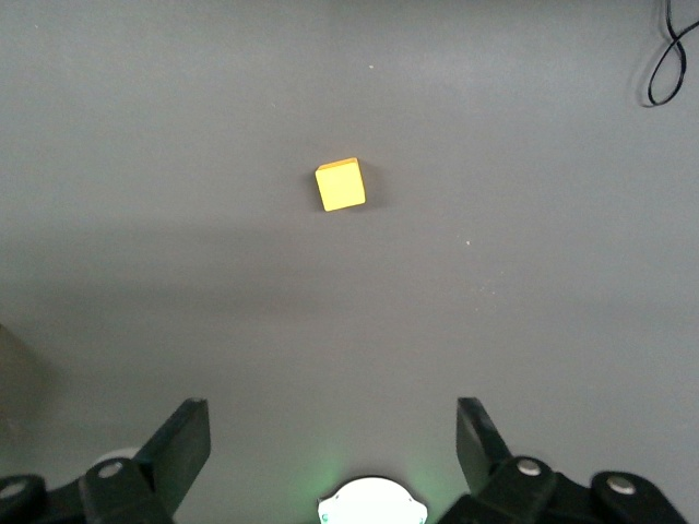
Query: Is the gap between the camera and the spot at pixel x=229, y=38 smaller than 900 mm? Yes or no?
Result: yes
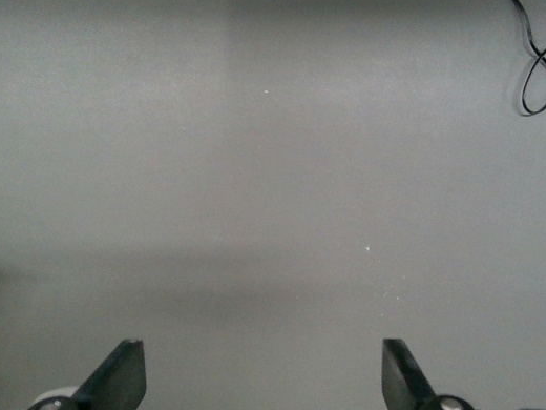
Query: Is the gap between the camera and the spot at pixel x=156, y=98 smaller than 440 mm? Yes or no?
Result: no
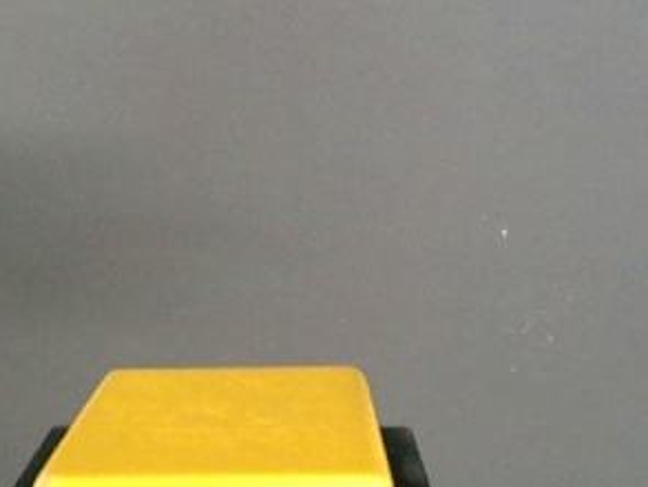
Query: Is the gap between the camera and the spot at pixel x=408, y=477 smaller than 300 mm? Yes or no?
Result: yes
